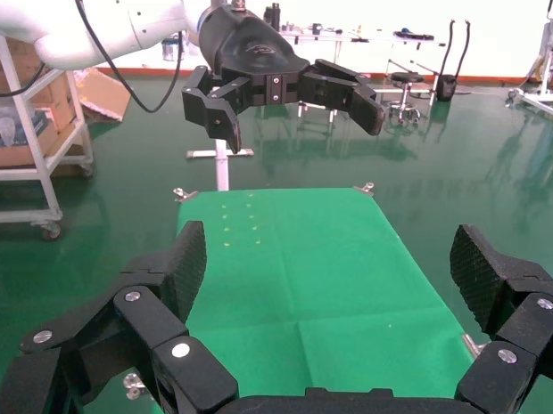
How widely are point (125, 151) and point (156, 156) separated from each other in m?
0.235

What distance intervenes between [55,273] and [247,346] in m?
1.336

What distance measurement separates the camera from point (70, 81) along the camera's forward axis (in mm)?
2105

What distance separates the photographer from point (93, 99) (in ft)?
10.528

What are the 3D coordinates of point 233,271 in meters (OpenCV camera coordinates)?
(-0.096, 0.149, 0.895)

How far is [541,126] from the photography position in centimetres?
344.3

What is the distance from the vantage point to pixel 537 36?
4086mm

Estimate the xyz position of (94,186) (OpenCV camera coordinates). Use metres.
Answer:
(-1.059, -0.119, 2.355)

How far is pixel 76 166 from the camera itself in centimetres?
243.1

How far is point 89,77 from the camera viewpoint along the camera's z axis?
340.1 cm

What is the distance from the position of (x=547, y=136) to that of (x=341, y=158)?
76.21 inches

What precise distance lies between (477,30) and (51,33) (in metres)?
4.608

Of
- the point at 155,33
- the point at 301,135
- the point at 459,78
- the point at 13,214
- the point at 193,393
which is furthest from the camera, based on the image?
the point at 459,78

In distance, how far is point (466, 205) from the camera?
2.378 m

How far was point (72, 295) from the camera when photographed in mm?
1621

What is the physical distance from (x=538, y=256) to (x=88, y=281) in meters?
2.201

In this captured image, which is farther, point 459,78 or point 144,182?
point 459,78

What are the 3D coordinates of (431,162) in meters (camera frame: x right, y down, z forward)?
(1.171, -0.337, 2.859)

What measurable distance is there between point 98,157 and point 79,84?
3.117ft

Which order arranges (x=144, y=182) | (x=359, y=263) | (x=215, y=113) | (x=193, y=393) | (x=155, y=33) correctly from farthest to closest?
1. (x=144, y=182)
2. (x=359, y=263)
3. (x=155, y=33)
4. (x=215, y=113)
5. (x=193, y=393)

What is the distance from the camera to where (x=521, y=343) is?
0.082 m

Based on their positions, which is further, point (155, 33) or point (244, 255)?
point (244, 255)

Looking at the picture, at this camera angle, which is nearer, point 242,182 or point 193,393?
point 193,393
